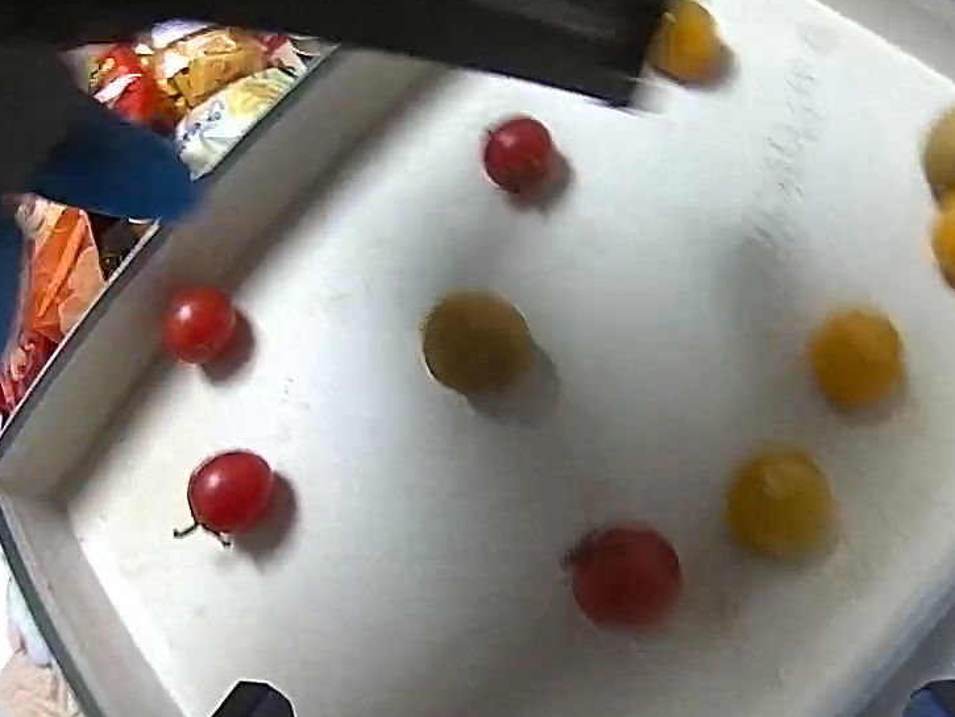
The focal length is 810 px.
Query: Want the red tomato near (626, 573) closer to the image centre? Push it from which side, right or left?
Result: Right.
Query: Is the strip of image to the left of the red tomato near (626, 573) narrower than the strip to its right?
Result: No.
